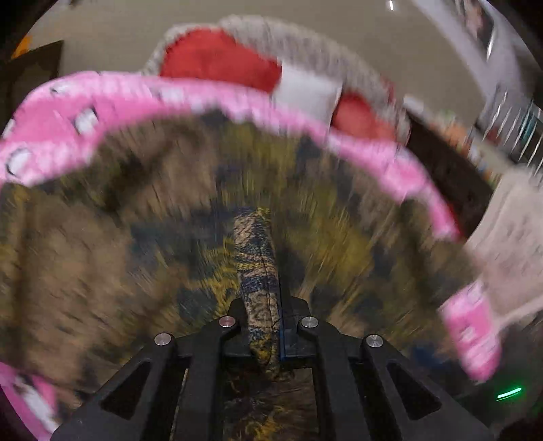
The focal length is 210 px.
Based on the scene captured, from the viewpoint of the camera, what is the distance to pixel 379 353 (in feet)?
0.191

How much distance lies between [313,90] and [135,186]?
2.392 ft

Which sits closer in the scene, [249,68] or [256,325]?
[256,325]

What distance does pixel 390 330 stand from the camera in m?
0.167

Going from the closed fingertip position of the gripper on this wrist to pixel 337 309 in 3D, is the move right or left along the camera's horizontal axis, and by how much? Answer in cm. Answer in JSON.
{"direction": "right", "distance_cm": 5.6}

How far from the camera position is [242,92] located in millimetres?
323

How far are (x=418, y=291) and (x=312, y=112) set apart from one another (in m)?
0.676

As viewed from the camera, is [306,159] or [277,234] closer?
[277,234]

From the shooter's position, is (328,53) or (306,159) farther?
(328,53)

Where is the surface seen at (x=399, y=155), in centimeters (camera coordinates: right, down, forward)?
(35.6, -19.6, 46.6)

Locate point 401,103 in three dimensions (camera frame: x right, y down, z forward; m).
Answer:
(0.864, -0.811, 0.987)

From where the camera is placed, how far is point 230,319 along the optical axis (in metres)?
0.082

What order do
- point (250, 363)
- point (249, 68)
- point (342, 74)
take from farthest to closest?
point (342, 74)
point (249, 68)
point (250, 363)

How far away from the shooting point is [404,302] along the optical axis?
19.8cm

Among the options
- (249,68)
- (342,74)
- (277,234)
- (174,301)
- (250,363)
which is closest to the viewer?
(250,363)

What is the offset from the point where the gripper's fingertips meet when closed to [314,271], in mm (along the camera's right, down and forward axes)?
(38, 3, 39)

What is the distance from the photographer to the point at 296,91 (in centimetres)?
61.5

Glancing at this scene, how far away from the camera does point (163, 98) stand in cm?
19.0

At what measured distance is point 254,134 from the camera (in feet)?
0.682

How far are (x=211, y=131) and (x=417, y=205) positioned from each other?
11.35 inches

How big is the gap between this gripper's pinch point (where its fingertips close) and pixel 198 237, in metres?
0.065

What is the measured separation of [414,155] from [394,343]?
4.089 ft

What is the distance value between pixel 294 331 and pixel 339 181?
0.200 m

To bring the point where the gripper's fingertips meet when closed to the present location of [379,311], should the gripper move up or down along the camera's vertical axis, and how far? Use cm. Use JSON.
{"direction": "down", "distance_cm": 4.9}

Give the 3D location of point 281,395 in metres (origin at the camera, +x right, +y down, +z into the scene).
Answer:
(0.007, 0.107, 0.100)

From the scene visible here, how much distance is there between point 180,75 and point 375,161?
2.113 feet

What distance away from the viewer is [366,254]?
0.672 ft
